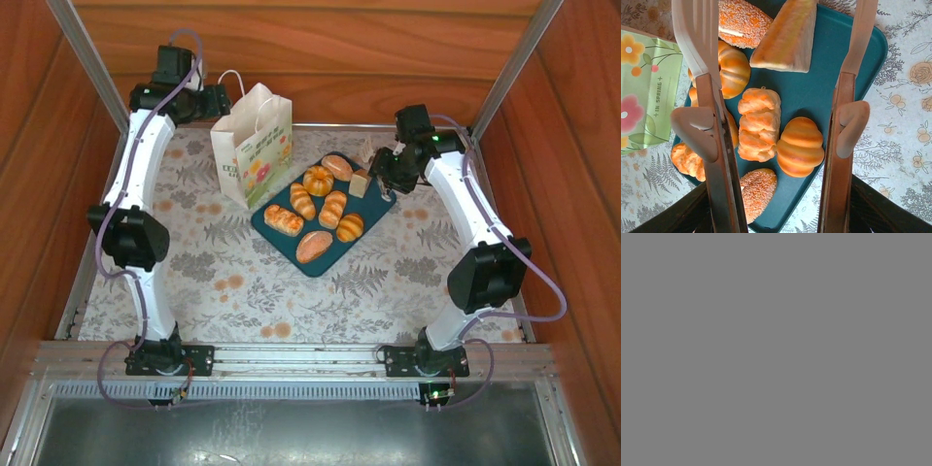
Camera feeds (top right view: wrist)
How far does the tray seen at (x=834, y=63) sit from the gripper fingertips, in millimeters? Approximately 215 mm.
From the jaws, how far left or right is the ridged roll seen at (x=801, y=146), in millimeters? Right by 29 mm.
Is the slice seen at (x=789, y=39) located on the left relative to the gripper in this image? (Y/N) N.
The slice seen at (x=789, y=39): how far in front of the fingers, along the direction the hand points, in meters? Approximately 0.150 m.
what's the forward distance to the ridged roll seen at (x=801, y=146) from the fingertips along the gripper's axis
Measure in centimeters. Approximately 13.8 cm.
